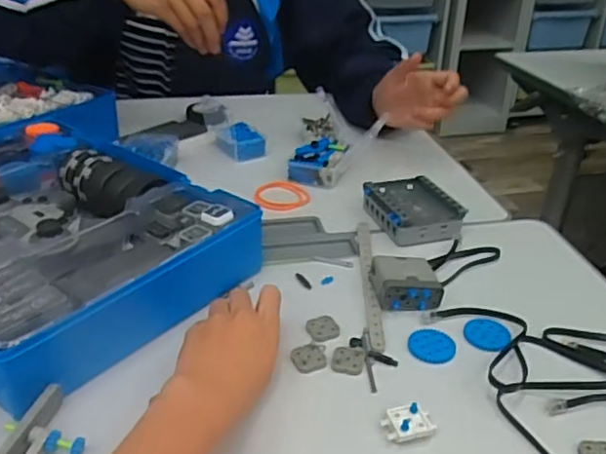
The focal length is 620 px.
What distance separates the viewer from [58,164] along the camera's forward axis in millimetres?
663

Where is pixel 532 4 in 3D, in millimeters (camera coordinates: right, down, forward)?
(845, -822, 2290)

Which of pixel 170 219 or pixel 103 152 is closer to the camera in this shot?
pixel 170 219

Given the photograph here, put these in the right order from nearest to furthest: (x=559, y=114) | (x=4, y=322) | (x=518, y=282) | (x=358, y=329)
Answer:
(x=4, y=322) → (x=358, y=329) → (x=518, y=282) → (x=559, y=114)

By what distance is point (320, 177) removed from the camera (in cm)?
76.0

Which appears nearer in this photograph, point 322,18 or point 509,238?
point 509,238

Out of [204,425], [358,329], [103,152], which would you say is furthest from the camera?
[103,152]

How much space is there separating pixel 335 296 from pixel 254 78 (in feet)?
2.101

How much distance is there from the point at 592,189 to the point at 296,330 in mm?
1110

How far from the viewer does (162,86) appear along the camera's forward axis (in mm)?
1060

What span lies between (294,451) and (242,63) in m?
0.779

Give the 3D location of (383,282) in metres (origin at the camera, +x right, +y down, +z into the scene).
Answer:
(0.071, 0.049, 0.553)

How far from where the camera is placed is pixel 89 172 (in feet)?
2.140

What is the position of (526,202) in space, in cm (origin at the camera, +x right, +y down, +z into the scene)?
(73.8, -8.2, 205.3)

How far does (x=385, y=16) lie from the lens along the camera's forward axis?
2.309 m

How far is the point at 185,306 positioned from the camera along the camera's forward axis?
544 mm

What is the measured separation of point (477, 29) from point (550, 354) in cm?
211.2

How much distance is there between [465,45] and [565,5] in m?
0.406

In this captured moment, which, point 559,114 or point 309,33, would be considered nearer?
point 309,33

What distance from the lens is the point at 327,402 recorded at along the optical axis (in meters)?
0.464

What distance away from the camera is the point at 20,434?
1.336ft

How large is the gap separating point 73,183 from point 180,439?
0.387 meters

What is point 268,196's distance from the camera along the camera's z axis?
0.739 meters
